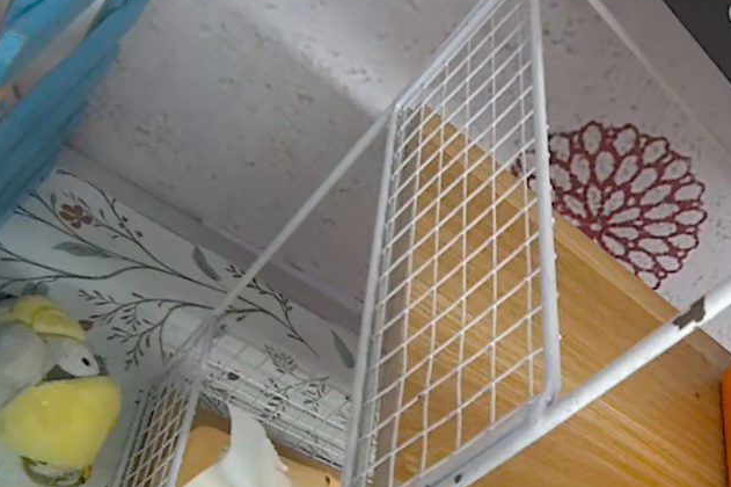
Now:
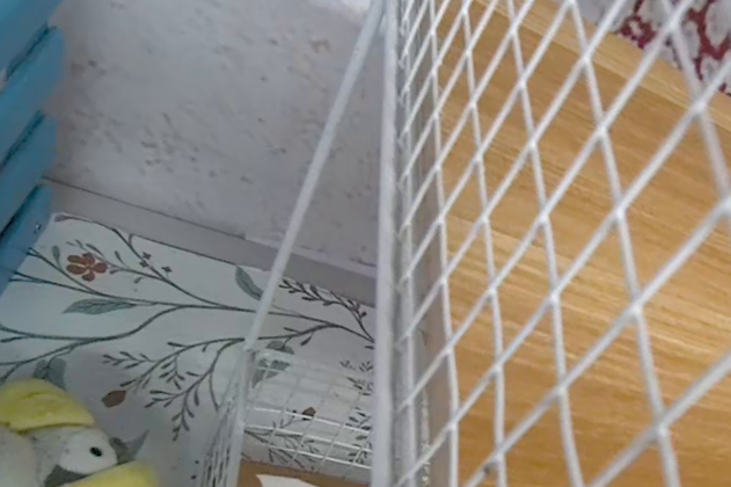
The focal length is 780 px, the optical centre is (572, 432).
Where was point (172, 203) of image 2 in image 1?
[145, 179]
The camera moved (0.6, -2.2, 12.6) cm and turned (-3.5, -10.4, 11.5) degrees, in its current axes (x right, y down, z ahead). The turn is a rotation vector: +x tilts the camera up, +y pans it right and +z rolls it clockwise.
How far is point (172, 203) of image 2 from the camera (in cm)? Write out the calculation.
In image 1: (145, 179)
Lens distortion: small, but non-square pixels can throw off triangulation
Depth by eye ≈ 44.2 cm
